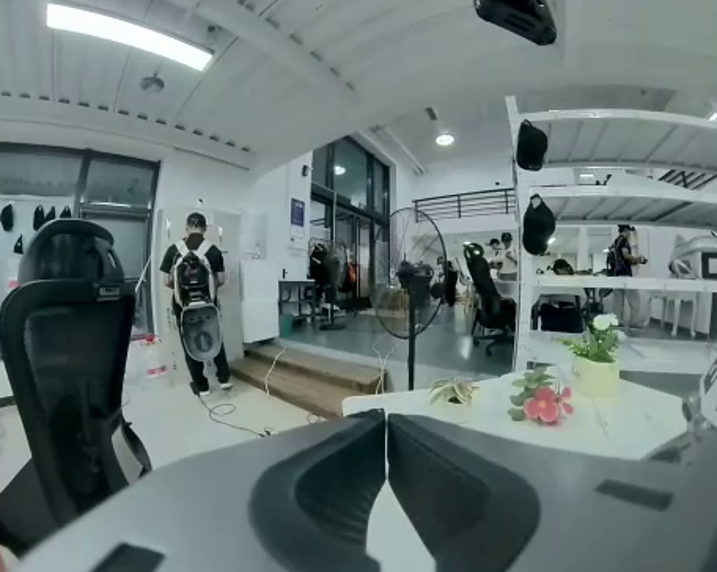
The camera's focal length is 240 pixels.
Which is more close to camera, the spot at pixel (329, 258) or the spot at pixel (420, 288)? The spot at pixel (420, 288)
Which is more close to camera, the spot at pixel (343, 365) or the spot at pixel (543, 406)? The spot at pixel (543, 406)
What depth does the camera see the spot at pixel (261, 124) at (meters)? 2.48 meters
